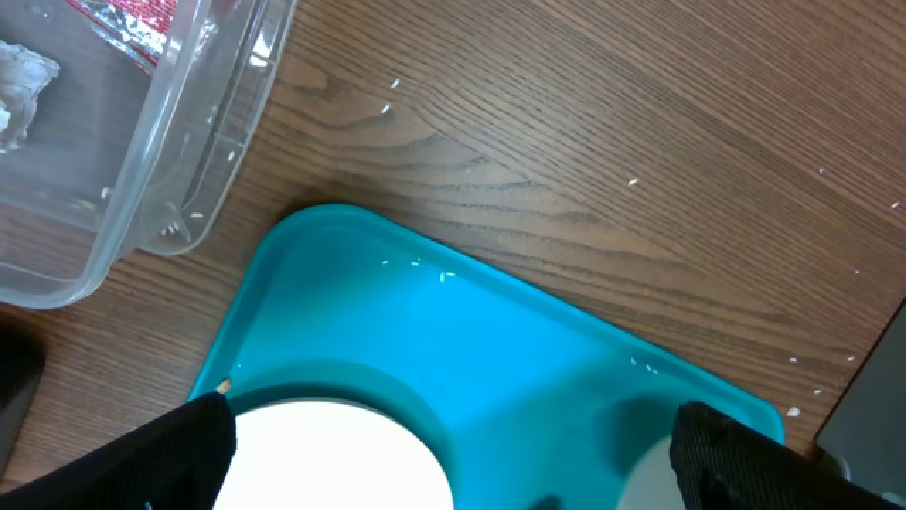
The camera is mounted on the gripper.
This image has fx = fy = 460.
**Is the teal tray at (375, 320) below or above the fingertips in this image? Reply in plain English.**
In the image, the teal tray at (375, 320) is above the fingertips.

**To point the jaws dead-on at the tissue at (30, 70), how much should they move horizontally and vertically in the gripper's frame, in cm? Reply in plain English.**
The sideways and vertical offset from the gripper's axis to the tissue at (30, 70) is 20.3 cm to the left and 5.6 cm up.

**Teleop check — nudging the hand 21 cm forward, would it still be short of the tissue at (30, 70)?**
no

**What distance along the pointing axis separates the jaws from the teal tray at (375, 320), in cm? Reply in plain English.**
Along where the gripper points, the separation between its tips and the teal tray at (375, 320) is 16.9 cm.

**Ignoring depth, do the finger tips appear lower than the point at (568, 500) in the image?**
No.

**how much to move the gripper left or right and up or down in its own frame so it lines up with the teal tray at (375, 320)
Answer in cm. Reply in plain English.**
The in-plane displacement from the gripper axis to the teal tray at (375, 320) amounts to 4.9 cm to the left and 9.0 cm down.

